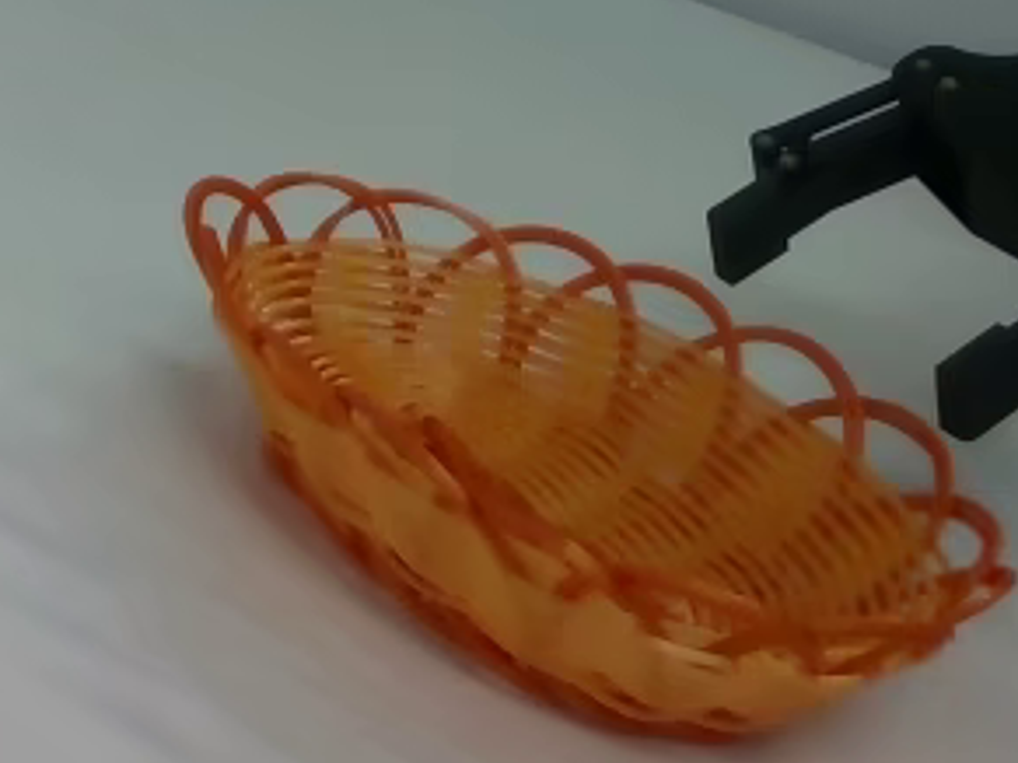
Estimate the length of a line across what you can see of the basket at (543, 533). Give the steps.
Physical span ≈ 15.6 cm
Opposite edges: (203, 276), (931, 650)
Span in pixels = √((931 - 203)² + (650 - 276)²) = 818 px
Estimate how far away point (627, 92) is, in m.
0.729
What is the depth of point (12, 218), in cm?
50.5
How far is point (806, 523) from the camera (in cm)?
40.9
